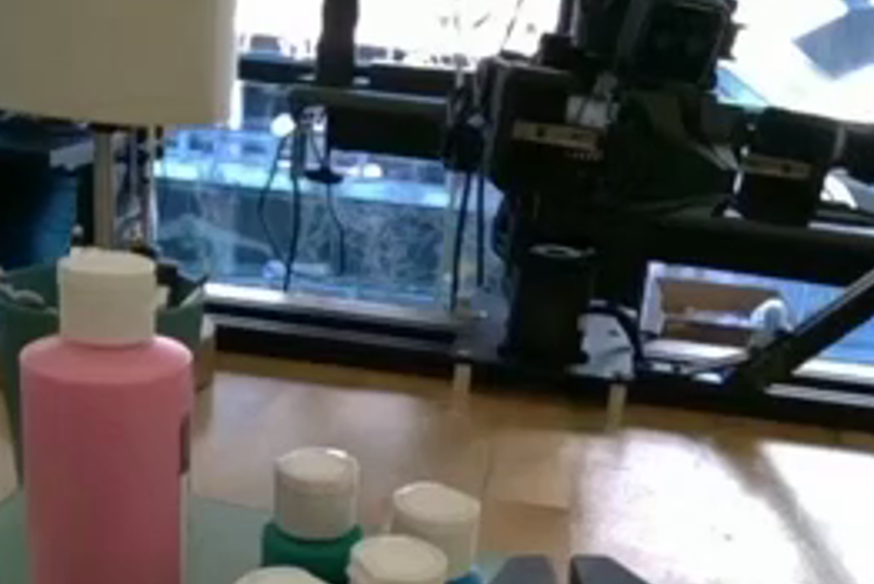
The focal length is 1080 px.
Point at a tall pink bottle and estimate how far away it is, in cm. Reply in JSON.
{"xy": [105, 372], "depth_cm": 30.6}
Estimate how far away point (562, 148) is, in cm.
58.8
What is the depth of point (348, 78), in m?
1.247
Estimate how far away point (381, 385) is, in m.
0.738
